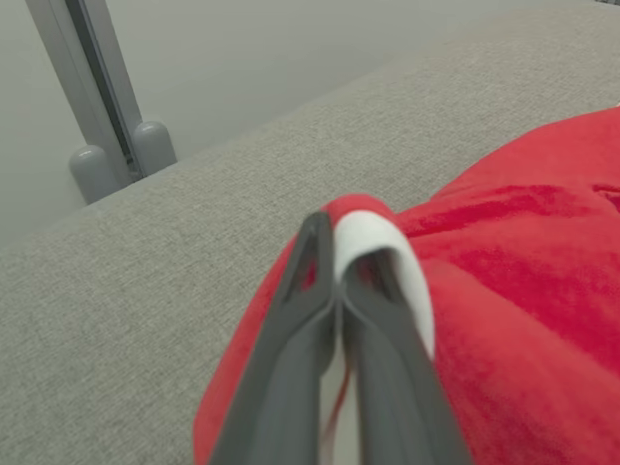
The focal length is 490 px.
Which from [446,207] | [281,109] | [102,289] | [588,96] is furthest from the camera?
[281,109]

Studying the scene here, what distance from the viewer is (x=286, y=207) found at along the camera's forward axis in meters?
0.251

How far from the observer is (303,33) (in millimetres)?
612

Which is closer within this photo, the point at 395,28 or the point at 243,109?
the point at 243,109

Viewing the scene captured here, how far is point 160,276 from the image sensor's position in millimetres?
227

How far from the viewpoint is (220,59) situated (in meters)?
0.567

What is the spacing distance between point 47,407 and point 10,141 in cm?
38.1

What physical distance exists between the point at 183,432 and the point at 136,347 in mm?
43

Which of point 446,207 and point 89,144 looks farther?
point 89,144

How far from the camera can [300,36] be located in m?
0.611

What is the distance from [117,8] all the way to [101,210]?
0.286 meters

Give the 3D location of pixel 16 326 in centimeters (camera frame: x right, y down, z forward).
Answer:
(-12.2, 3.9, 21.8)

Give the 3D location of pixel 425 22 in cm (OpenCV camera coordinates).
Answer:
(17.9, -32.3, 72.4)

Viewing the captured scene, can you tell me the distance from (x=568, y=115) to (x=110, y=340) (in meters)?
0.272

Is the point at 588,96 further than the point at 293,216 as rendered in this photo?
Yes

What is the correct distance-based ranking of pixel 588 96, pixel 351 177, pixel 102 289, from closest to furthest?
1. pixel 102 289
2. pixel 351 177
3. pixel 588 96

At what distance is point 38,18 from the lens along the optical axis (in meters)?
0.442

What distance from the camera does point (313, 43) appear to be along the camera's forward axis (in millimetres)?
630

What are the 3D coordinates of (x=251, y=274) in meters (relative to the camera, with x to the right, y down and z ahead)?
(-0.024, 0.018, 0.219)

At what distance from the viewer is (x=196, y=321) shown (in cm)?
20.3

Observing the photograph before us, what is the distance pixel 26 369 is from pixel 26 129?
361 millimetres

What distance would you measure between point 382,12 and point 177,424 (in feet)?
2.082

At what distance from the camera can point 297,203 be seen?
253 mm
